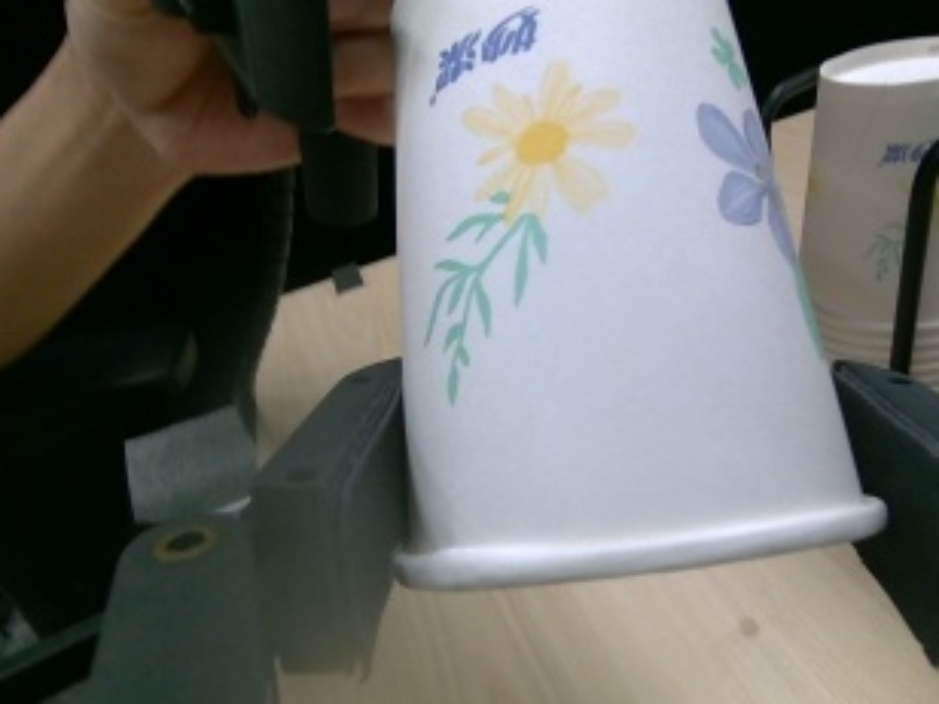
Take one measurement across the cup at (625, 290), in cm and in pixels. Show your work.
True span ≈ 4.6 cm
Endpoints: (405, 292), (804, 290)
Span in pixels = √((804 − 405)² + (292 − 290)²) = 399 px
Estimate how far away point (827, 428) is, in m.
0.072
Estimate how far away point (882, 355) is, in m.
0.230
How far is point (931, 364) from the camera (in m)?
0.228
